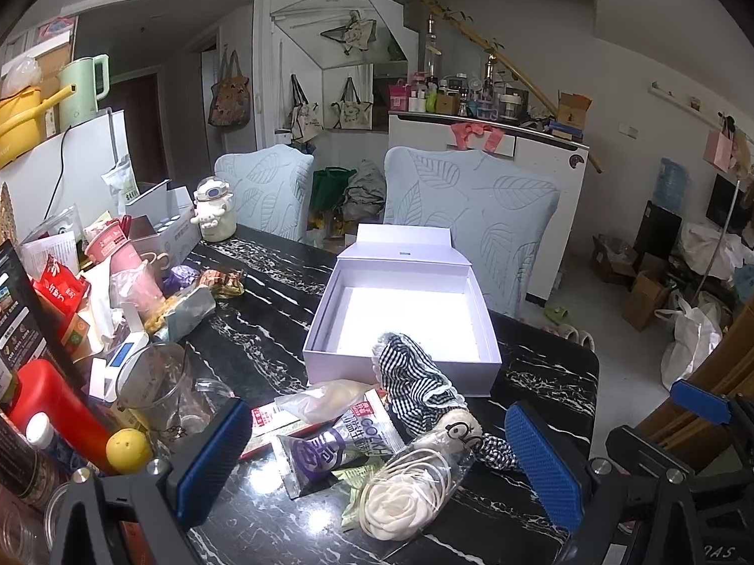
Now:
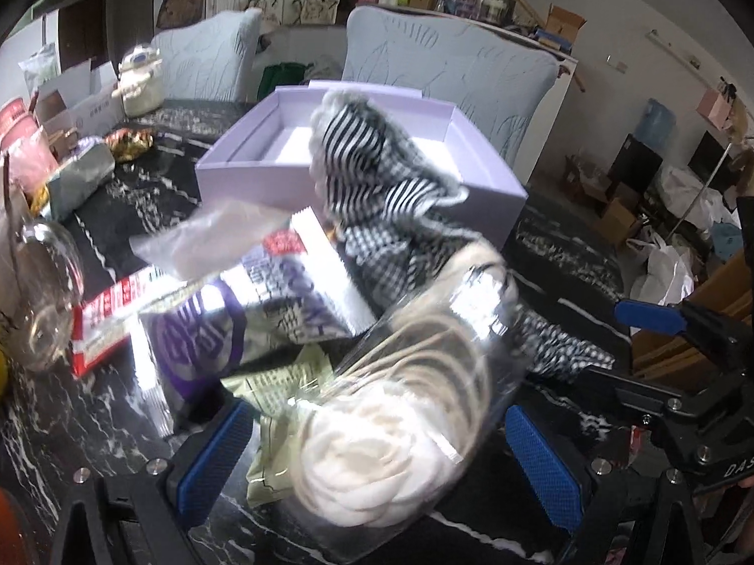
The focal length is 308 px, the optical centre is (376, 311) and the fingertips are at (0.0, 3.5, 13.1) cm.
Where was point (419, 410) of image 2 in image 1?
[419, 487]
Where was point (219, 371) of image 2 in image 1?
[330, 468]
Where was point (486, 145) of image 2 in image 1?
[485, 315]
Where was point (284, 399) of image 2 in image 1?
[363, 481]
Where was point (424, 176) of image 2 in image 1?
[430, 376]
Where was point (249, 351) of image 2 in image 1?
[345, 459]
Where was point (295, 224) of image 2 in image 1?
[368, 398]
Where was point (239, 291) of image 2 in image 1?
[342, 434]
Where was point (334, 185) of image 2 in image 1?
[386, 379]
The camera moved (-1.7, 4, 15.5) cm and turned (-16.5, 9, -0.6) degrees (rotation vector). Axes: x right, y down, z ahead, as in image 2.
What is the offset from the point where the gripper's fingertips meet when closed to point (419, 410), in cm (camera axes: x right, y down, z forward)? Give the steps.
Match in image 1: (419, 487)
Lens distortion: too large to triangulate
Depth by eye: about 9.6 cm
Right of the camera = (x - centre x) * depth / focal length = (419 - 376) * 9.6 / 308 = 1.3 cm
Down from the camera = (y - centre y) * depth / focal length = (410 - 311) * 9.6 / 308 = 3.1 cm
From the fingertips = (right, down, depth) - fingertips = (1.3, 3.1, 9.6) - (0.0, 3.5, 13.1) = (1.3, -0.4, -3.5) cm
Would closing now pinch that exact spot? maybe
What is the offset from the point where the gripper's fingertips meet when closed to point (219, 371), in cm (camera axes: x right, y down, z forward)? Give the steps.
Match in image 1: (330, 468)
Lens distortion: too large to triangulate
Depth by eye: about 11.9 cm
Right of the camera: about -6.7 cm
Down from the camera: about 2.6 cm
From the fingertips = (right, down, depth) - fingertips = (-6.7, 2.6, 11.9) - (0.0, 3.5, 13.1) = (-6.7, -0.9, -1.2) cm
Would closing now pinch that exact spot? no
